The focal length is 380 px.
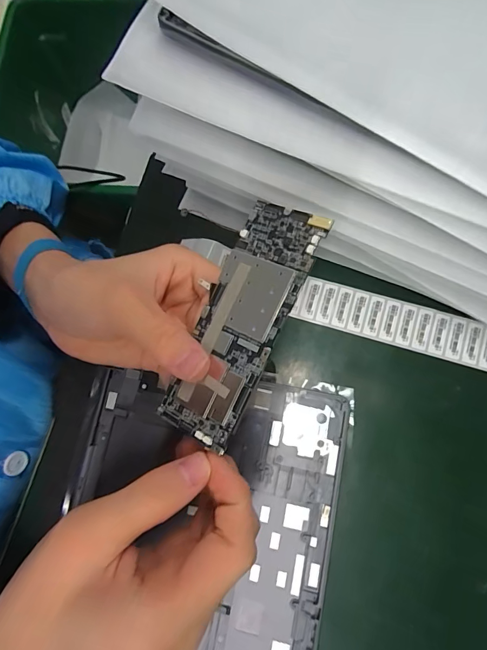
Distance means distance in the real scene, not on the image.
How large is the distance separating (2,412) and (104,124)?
2.049 feet

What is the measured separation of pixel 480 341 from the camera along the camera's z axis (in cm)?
27.9

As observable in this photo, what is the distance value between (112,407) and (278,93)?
0.721 feet

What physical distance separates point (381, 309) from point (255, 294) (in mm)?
139

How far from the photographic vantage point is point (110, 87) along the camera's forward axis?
0.688 m

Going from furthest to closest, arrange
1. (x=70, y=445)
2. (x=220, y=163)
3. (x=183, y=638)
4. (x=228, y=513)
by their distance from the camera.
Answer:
(x=70, y=445) → (x=220, y=163) → (x=228, y=513) → (x=183, y=638)

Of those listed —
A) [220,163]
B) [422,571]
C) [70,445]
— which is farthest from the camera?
[70,445]

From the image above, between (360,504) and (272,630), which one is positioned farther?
(360,504)

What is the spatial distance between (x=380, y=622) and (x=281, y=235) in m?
0.253

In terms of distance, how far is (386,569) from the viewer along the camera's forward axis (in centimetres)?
25.5

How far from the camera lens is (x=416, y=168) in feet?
0.608

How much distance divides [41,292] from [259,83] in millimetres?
169

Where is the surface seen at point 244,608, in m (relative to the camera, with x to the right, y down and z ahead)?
(0.001, 0.174, 0.236)

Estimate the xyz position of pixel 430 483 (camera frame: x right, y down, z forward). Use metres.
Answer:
(0.129, 0.109, 0.265)

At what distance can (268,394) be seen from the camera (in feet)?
0.857

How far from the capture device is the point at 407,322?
28.5cm

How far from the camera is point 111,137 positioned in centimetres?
73.8

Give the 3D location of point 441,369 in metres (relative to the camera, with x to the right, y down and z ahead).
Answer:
(0.143, 0.032, 0.276)

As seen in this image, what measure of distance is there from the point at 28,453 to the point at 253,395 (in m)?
0.209

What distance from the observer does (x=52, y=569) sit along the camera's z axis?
0.162 metres

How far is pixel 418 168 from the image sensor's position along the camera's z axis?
18.5 centimetres

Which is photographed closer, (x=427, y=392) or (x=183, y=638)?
(x=183, y=638)

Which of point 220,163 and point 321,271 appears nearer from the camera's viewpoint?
point 220,163
